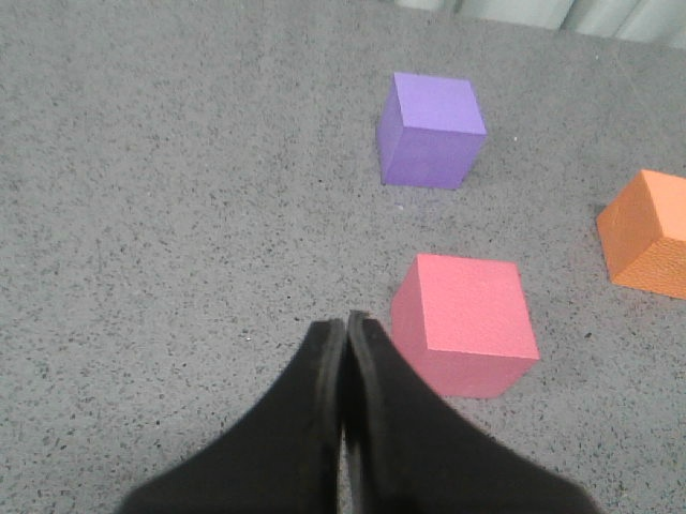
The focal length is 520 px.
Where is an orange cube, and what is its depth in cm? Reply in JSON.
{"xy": [641, 227], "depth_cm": 36.2}
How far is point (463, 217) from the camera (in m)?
0.397
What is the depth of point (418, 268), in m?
0.288
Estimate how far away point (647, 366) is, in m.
0.345
